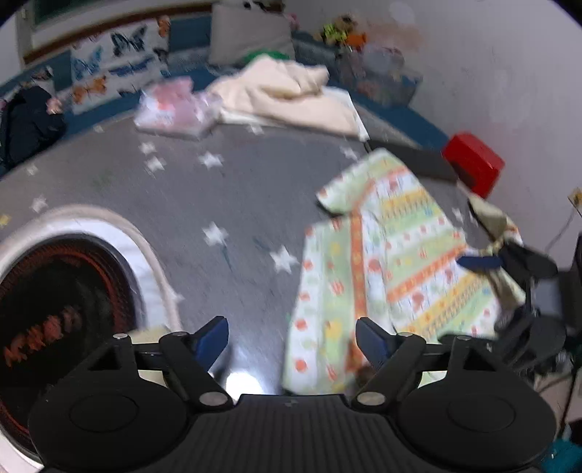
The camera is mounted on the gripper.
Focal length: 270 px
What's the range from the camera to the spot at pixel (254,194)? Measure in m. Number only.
0.286
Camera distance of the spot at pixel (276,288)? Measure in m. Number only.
0.226
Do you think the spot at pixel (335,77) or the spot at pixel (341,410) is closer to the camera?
spot at pixel (341,410)
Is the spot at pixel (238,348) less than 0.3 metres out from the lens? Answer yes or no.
Yes.
